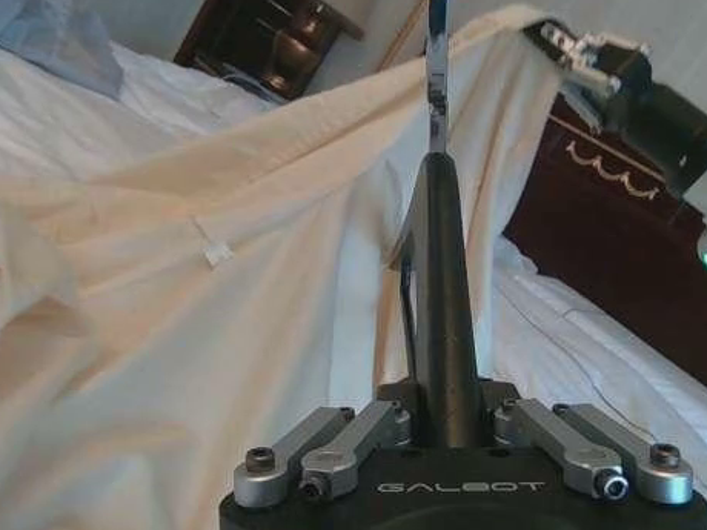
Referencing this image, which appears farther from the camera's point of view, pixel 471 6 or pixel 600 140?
pixel 471 6

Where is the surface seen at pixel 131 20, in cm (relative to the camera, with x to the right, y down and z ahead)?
(-123.7, -137.1, 348.7)

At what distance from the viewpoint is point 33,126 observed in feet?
2.310

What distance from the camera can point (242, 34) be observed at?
3676 millimetres

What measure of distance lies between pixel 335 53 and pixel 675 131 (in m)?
2.626

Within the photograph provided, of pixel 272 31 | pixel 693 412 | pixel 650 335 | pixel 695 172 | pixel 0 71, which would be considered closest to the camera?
pixel 695 172

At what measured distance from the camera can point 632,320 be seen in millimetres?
1775

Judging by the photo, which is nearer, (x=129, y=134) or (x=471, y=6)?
(x=129, y=134)

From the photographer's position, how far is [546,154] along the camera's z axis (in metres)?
2.040

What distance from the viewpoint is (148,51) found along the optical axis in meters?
3.611

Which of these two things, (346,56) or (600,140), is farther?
(346,56)

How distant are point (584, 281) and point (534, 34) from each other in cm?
159.8

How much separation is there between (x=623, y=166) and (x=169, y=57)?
112.10 inches

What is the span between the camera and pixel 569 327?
1169 mm

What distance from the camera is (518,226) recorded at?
81.20 inches

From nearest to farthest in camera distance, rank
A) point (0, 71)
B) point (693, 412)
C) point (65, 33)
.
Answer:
point (0, 71), point (65, 33), point (693, 412)

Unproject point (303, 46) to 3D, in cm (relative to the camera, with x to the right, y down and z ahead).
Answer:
(-21.1, -93.9, 262.1)

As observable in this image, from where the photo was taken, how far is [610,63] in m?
0.402

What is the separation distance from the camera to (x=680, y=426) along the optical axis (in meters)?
1.000

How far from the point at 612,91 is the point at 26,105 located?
670mm

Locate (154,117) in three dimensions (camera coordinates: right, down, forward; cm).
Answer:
(-36.0, -26.9, 113.4)

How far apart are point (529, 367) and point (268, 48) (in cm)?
331.9

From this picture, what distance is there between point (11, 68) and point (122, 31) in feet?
9.588
